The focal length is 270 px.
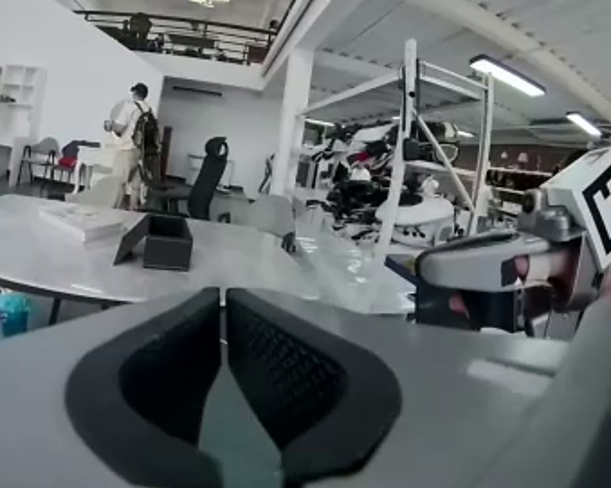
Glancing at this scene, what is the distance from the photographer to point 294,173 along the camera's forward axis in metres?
3.241

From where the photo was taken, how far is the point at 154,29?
402.4cm

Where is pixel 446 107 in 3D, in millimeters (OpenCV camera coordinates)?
(984, -826, 1655)

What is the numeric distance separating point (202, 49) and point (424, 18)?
459.2 centimetres

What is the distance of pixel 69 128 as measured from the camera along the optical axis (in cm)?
282.8

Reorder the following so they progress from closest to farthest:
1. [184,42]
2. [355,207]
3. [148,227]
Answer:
[148,227] < [355,207] < [184,42]

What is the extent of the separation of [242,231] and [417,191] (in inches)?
39.07

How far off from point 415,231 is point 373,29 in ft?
8.029

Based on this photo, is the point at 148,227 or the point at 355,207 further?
the point at 355,207

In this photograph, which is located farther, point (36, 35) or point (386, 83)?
point (36, 35)

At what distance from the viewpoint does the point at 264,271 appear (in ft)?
2.831

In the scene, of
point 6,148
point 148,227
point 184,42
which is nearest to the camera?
point 148,227

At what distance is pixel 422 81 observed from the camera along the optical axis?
4.137 feet

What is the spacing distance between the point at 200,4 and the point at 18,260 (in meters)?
9.053

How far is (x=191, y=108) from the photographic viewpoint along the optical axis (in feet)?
16.596

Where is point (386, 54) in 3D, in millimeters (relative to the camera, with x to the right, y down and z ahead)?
(1258, -2421, 3167)

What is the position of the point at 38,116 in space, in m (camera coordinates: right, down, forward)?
(-4.031, -1.717, 2.517)

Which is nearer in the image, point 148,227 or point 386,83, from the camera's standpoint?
point 148,227

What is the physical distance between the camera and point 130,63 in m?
2.862

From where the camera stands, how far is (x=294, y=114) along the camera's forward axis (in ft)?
9.496

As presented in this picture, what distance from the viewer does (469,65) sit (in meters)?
3.060

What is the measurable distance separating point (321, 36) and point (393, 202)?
2.194 metres

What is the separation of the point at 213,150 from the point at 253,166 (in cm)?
429.8
